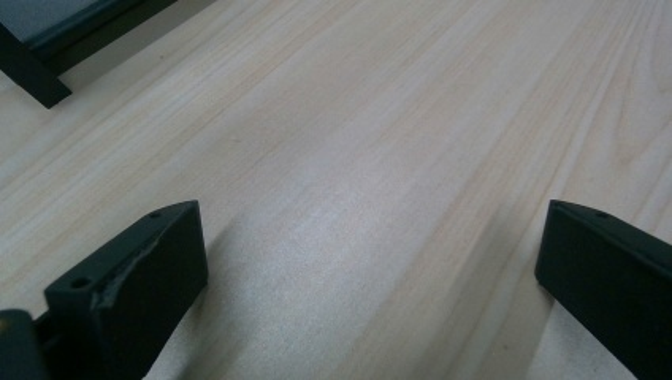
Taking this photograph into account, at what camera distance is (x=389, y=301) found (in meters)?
0.107

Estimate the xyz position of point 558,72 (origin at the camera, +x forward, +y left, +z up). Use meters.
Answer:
(0.153, -0.099, 0.053)

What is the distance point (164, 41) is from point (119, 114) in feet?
0.153

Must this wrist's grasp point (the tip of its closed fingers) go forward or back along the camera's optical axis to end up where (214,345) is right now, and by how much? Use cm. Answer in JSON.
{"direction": "back", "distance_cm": 2.4}

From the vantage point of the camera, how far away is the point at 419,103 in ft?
0.480

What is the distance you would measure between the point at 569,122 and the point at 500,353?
0.097m

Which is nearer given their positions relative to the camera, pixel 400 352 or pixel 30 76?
pixel 400 352

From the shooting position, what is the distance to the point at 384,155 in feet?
0.440

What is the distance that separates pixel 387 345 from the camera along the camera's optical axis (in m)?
0.101

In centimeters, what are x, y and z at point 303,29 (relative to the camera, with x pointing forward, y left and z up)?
(17.0, 1.6, 8.0)

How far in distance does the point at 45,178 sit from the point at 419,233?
0.146 meters

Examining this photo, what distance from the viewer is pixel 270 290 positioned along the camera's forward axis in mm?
111

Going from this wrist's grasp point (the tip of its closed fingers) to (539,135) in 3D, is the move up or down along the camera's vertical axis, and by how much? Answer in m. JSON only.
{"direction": "up", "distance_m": 0.029}

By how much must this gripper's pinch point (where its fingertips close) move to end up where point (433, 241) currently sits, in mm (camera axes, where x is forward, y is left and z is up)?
(3, -23, -10)

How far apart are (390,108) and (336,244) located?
6.4 cm

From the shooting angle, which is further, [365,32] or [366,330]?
[365,32]

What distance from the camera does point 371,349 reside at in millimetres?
101

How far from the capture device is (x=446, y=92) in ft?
0.489

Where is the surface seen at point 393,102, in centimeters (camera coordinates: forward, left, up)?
(14.7, -2.5, 3.8)

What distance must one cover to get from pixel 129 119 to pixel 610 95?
0.676ft

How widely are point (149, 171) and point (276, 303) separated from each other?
0.074m

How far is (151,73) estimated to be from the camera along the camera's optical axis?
0.522ft

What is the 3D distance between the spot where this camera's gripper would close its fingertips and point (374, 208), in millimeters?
11

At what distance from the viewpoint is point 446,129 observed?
0.139m
